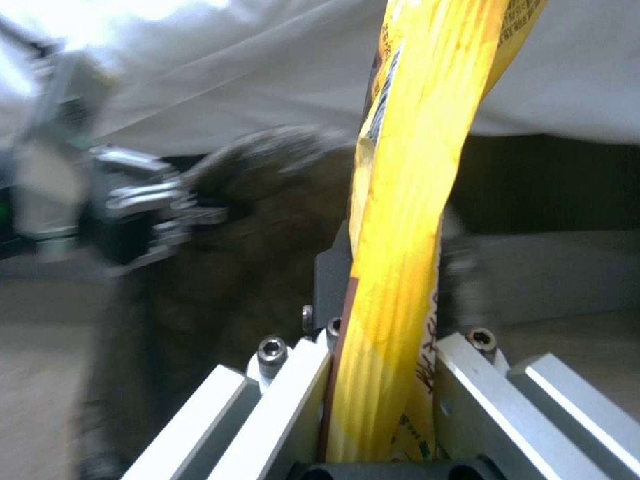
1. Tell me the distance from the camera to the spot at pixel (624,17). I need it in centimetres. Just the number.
34.4
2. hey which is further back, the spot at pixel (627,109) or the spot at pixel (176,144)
spot at pixel (176,144)
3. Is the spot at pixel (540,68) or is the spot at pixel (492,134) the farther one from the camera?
spot at pixel (492,134)
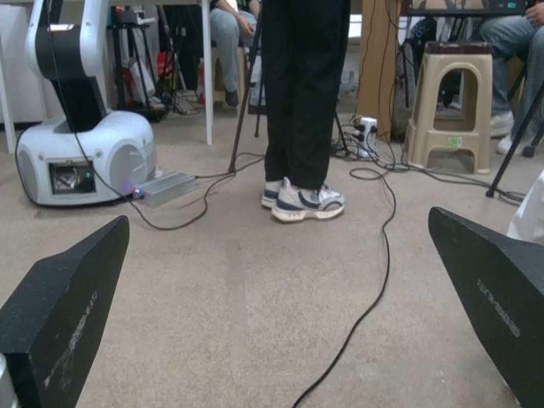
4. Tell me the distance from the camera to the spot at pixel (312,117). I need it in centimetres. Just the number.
126.5
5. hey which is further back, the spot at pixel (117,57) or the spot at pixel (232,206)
spot at pixel (117,57)
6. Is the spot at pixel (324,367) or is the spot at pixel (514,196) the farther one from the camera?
spot at pixel (514,196)
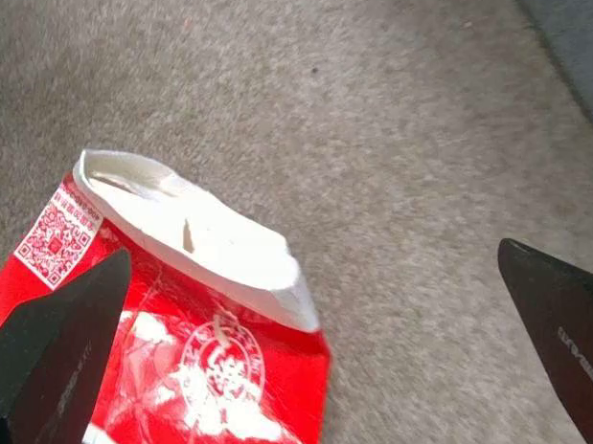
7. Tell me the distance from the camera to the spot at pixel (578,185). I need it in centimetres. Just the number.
27.6
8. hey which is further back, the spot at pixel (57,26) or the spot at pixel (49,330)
spot at pixel (57,26)
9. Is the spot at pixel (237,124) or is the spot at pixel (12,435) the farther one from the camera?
spot at pixel (237,124)
